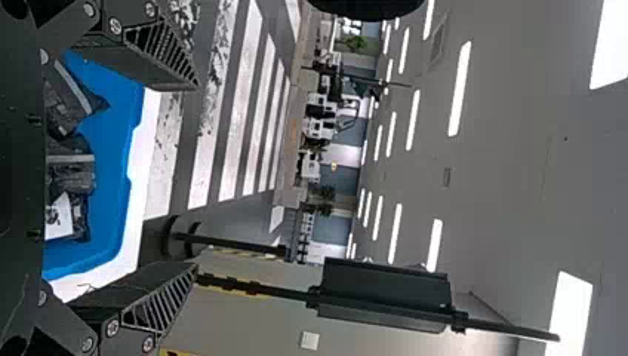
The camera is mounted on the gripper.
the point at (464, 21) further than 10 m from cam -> No.
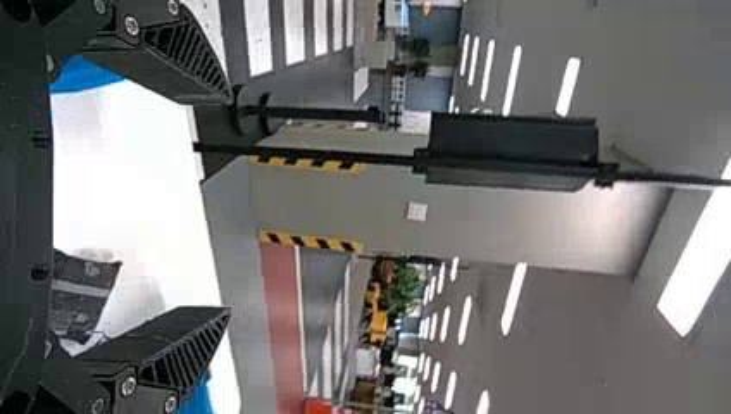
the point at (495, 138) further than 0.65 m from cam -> Yes.
